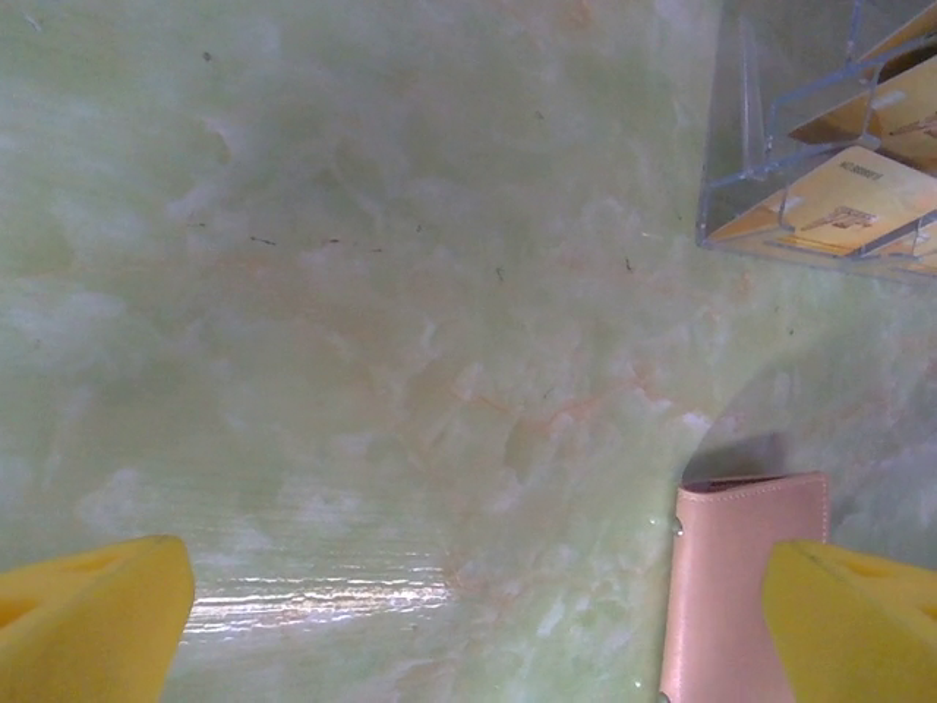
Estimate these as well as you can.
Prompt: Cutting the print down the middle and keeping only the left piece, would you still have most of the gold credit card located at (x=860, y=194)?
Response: no

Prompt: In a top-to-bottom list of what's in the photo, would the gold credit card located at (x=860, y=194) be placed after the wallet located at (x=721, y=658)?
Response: no

